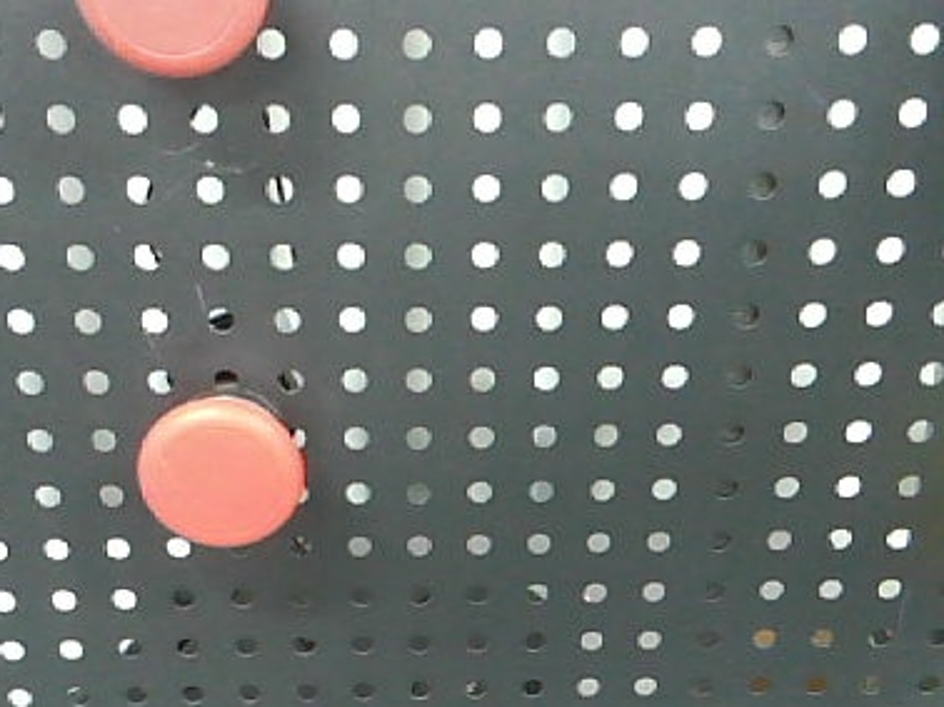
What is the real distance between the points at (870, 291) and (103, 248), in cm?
18.2
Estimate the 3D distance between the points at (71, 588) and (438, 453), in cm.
10.5
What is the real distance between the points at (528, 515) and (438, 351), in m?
0.051
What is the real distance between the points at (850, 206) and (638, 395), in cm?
6.6
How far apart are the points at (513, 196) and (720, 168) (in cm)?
4.8
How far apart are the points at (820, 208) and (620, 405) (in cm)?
6.5
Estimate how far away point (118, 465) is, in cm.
31.0
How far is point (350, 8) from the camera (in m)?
0.265
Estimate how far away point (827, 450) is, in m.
0.314
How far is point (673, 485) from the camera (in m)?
0.315
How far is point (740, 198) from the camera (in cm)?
28.4
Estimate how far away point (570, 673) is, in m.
0.342
